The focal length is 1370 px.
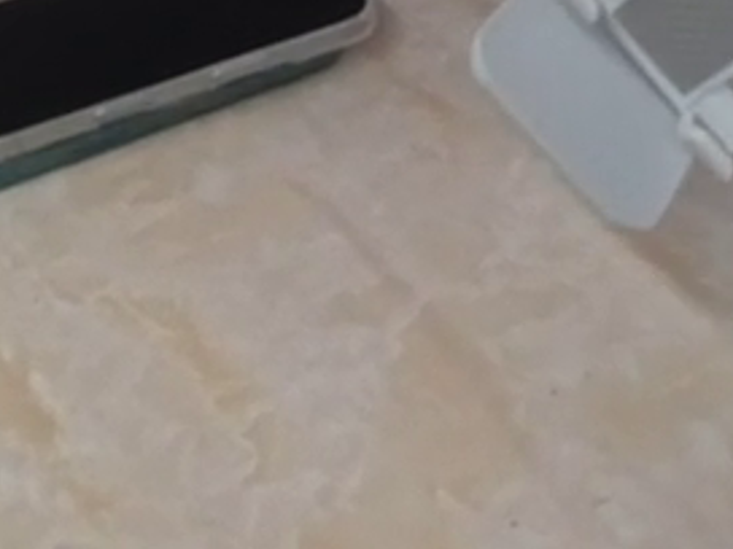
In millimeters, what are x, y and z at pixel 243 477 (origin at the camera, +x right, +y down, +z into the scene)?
(-33, 55, 366)

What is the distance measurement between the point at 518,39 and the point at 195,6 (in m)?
0.165

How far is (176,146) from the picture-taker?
447 mm

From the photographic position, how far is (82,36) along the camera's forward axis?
1.477ft

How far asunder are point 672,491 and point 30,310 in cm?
19.1

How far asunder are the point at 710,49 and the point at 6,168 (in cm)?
22.2

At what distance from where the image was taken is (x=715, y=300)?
417 millimetres

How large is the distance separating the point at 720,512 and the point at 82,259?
0.658 feet

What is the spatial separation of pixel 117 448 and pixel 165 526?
0.028 metres

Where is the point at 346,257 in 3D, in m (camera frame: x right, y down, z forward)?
(-0.006, -0.005, 0.420)

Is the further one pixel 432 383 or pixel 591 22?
pixel 432 383

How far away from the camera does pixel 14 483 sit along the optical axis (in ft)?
1.183

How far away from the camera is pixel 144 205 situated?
0.429 meters

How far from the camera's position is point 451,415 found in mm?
384

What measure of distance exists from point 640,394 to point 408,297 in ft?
0.243

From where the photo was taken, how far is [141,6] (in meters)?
0.461

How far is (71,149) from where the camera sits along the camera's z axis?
1.420 ft

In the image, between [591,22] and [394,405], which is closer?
[591,22]

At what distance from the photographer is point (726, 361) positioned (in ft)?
1.316

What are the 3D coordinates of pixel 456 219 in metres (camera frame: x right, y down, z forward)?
(0.028, -0.017, 0.433)
